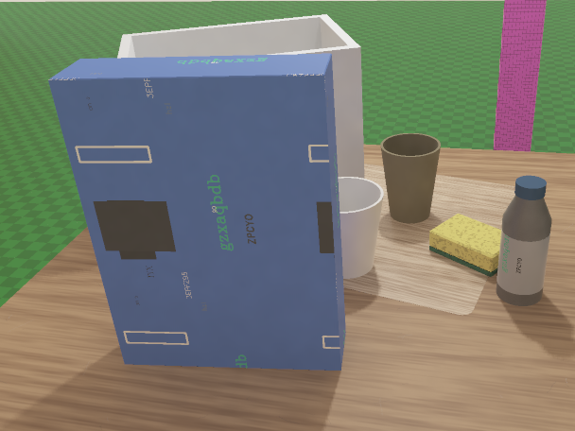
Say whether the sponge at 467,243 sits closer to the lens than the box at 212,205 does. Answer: no
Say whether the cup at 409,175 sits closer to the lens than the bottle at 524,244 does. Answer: no
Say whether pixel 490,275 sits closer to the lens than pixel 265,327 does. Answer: no
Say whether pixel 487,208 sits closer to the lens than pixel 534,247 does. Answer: no
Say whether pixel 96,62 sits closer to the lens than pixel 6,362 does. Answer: yes
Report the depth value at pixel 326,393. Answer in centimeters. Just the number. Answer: 60.5
